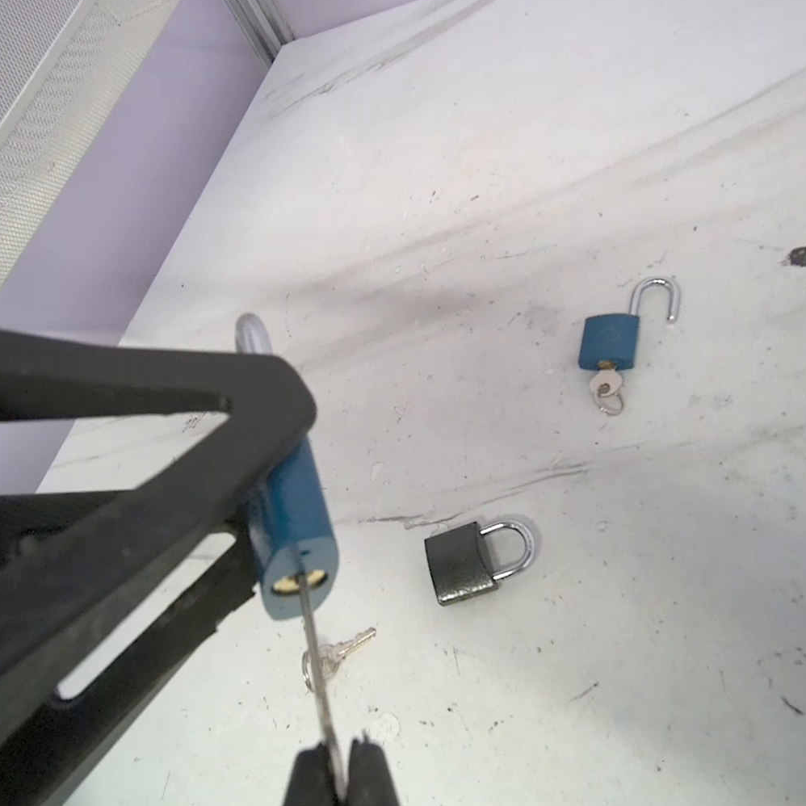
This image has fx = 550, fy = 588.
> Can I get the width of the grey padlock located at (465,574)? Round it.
approximately 0.03m
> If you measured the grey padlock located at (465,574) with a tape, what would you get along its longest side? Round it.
approximately 0.05m
